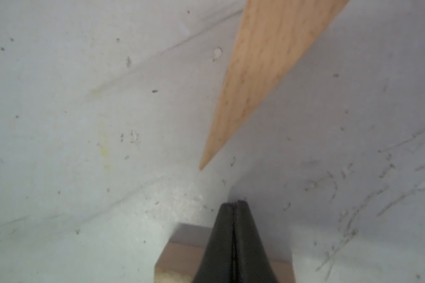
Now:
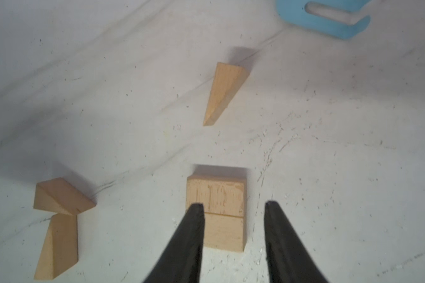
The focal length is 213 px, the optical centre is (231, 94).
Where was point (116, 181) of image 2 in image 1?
[0, 236]
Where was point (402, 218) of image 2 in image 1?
out of view
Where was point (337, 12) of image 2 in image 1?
out of view
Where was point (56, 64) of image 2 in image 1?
out of view
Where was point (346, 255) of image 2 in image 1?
out of view
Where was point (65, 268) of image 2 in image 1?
out of view
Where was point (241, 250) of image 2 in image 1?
out of view
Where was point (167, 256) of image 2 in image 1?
on the gripper
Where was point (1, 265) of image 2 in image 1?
out of view
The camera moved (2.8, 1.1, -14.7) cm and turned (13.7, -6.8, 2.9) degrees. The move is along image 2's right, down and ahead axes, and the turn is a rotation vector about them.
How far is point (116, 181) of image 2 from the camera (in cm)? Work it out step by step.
In image 1: (0, 236)
Lens distortion: small, but non-square pixels can throw off triangulation
Estimated depth ≈ 26.1 cm
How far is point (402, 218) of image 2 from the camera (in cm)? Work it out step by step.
In image 1: out of view, so can't triangulate
Estimated depth ≈ 18.6 cm
